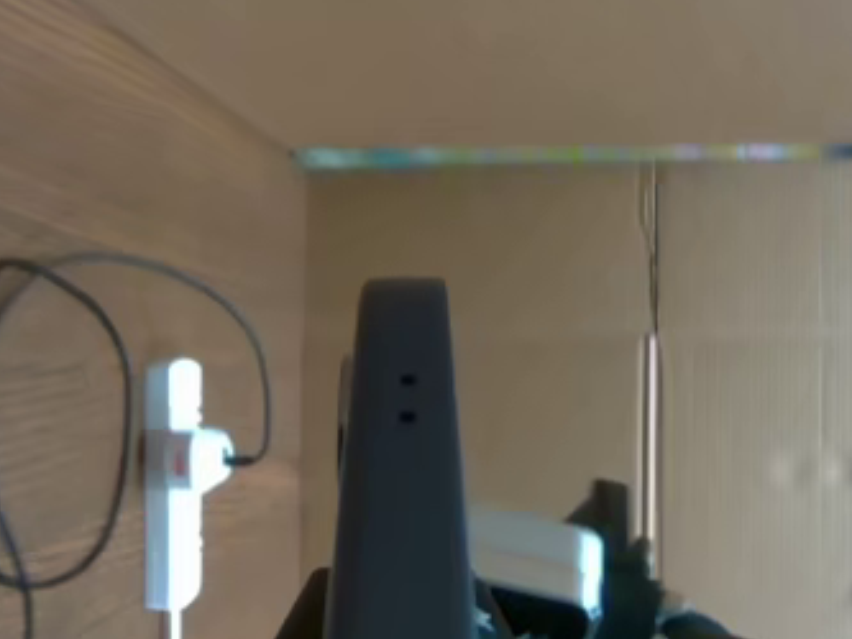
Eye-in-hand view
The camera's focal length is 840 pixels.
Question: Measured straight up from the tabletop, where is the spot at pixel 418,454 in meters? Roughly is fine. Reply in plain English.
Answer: Its height is 0.33 metres.

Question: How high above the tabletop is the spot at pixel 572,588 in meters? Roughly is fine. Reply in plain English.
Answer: It's 0.34 metres up.

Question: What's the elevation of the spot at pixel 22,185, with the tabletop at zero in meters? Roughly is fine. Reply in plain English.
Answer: It's 0.00 metres up.

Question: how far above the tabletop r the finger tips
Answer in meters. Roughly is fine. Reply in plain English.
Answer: I'd estimate 0.33 metres.

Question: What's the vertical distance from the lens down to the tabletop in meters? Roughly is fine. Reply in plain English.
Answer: The camera is at 0.35 metres.

